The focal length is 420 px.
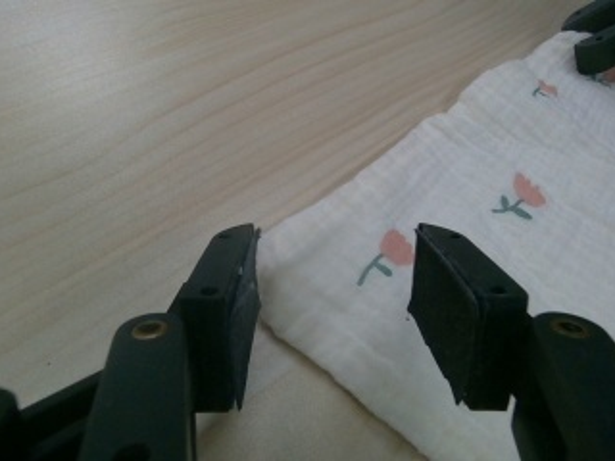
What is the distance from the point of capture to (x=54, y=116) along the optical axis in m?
0.152

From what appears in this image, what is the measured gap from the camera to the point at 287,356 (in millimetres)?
125

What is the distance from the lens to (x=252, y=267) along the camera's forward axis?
95mm

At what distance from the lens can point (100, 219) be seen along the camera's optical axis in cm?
13.4

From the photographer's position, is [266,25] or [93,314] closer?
[93,314]

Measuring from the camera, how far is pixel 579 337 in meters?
0.066

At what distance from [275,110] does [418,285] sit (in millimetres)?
111

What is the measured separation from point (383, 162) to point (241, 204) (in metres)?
0.065

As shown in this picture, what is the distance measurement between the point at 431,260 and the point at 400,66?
158 mm

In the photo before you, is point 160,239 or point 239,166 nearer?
point 160,239

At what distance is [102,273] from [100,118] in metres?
0.067

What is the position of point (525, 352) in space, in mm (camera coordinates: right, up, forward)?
(36, -20, 69)

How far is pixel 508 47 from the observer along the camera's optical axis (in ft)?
0.830

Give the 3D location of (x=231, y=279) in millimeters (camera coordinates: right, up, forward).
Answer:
(-14, -9, 78)

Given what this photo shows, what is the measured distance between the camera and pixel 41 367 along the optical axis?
10.8 cm

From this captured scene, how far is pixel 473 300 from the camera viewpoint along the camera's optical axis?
0.236 feet

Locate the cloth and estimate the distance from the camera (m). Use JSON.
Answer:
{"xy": [485, 173], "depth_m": 0.188}

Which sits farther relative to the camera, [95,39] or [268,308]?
[95,39]
